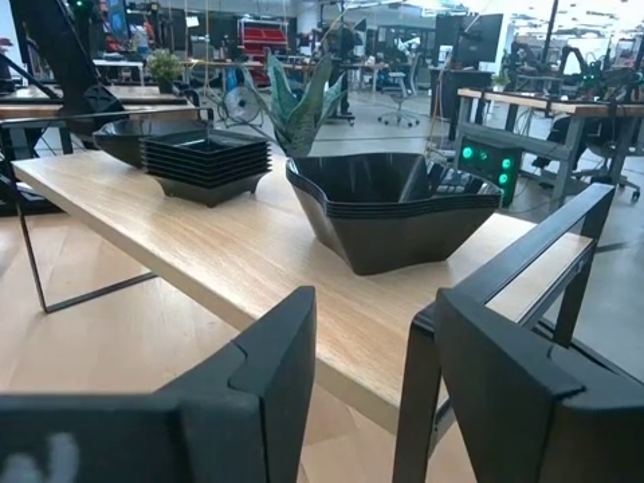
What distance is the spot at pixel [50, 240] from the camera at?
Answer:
Approximately 52.7 cm.
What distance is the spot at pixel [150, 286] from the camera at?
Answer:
Approximately 44.8 cm.
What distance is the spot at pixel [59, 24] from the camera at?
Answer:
Approximately 55.8 cm.
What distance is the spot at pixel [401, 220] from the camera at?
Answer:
Approximately 21.1 cm.
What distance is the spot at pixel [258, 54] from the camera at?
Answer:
Approximately 384.1 cm.
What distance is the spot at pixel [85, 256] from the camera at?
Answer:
Approximately 49.5 cm.
